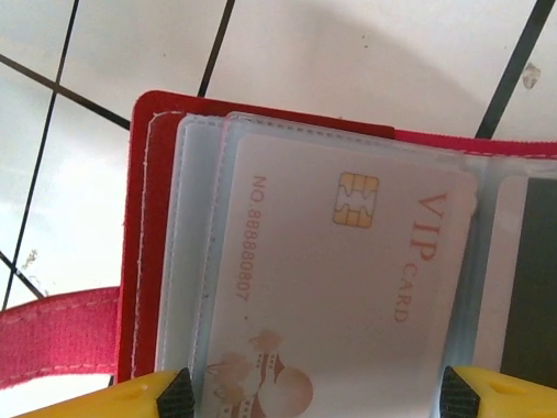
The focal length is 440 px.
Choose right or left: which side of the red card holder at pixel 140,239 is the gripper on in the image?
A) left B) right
B)
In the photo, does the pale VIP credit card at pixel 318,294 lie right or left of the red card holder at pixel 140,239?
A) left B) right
B)
